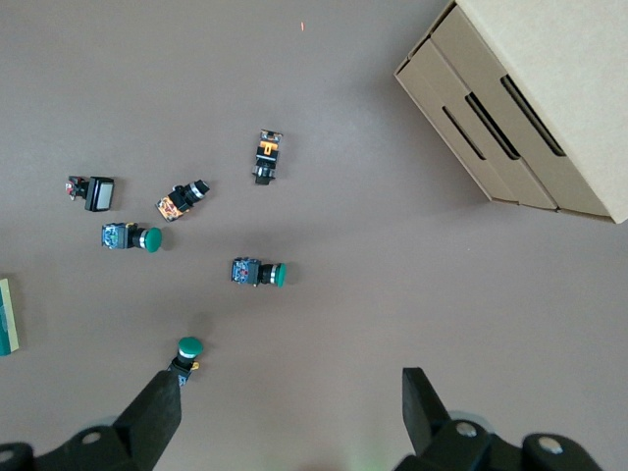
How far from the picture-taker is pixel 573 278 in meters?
0.60

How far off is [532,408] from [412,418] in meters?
0.65

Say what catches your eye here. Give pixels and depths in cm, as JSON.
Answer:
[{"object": "green buttons", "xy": [261, 273], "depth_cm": 57.6}]

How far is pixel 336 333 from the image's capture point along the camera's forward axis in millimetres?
619

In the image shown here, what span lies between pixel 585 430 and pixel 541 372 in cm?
14.0

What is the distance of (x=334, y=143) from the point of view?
1.856ft

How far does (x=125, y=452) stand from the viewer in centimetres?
9.6

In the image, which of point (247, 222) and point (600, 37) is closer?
point (600, 37)

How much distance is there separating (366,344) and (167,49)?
542mm

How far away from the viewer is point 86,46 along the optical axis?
53.9 centimetres

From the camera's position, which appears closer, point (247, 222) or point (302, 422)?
point (247, 222)

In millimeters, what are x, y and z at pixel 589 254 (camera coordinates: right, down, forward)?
(434, 28, 598)

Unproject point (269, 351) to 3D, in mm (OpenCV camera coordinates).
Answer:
(-77, 189, 624)

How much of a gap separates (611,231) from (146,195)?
28.54 inches

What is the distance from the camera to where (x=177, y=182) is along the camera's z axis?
0.57 m

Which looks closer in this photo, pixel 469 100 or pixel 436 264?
pixel 469 100

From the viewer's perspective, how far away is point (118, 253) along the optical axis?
59.2 centimetres

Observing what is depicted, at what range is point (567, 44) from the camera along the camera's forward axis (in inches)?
12.05
